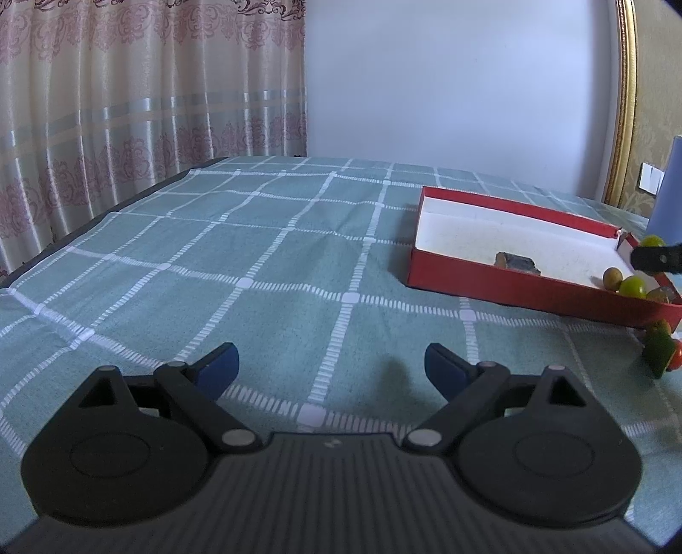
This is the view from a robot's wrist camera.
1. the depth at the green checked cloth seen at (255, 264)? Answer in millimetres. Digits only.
273
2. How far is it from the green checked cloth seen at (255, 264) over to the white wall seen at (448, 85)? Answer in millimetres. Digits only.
1021
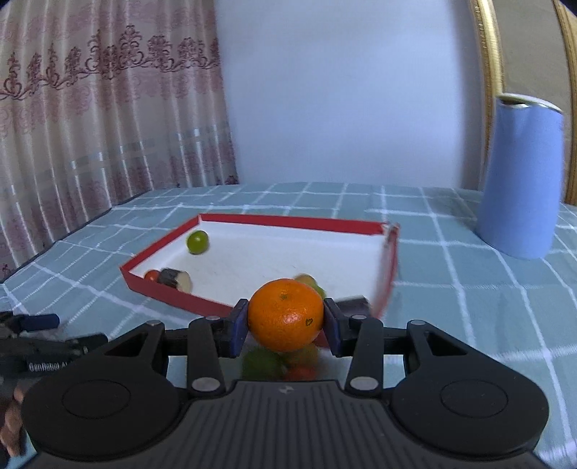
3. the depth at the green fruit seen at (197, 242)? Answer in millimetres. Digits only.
369
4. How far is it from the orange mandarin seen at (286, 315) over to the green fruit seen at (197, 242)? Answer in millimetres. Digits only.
288
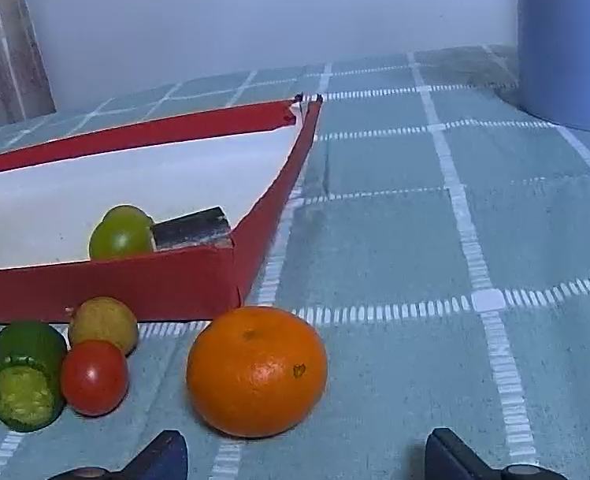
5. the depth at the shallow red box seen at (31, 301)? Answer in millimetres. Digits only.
246
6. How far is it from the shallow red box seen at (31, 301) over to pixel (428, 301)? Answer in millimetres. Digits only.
172
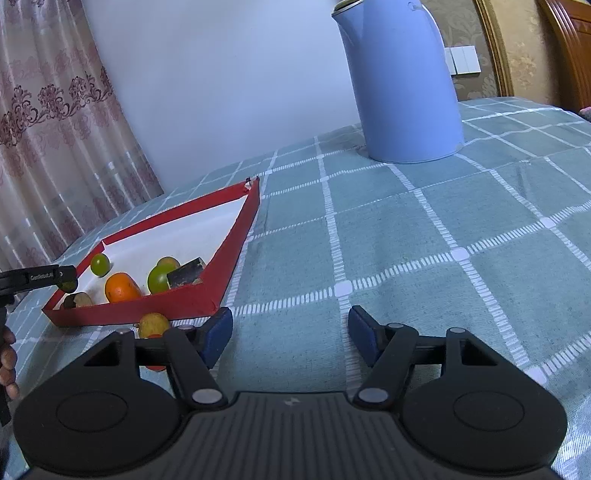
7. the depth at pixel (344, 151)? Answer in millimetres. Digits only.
437
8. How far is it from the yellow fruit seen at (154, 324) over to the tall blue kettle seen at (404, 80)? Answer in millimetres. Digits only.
350
